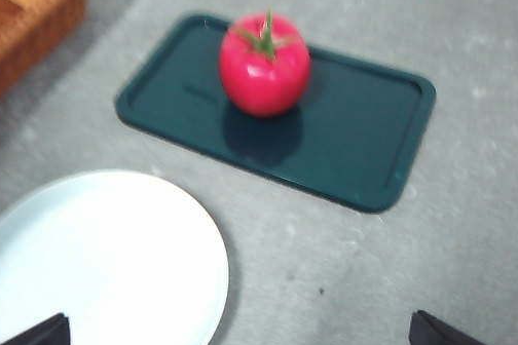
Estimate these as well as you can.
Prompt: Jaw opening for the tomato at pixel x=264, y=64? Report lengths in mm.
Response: About 76 millimeters across.

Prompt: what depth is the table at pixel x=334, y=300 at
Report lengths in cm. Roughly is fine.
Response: Looks like 33 centimeters.

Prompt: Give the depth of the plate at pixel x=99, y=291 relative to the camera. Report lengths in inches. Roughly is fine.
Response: Maybe 13 inches.

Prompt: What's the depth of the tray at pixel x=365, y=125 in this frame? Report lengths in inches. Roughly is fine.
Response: About 16 inches.

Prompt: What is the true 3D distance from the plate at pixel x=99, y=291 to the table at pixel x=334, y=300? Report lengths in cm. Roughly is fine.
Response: Approximately 17 centimeters.

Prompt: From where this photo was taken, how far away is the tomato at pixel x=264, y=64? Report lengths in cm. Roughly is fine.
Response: The camera is 37 centimeters from the tomato at pixel x=264, y=64.

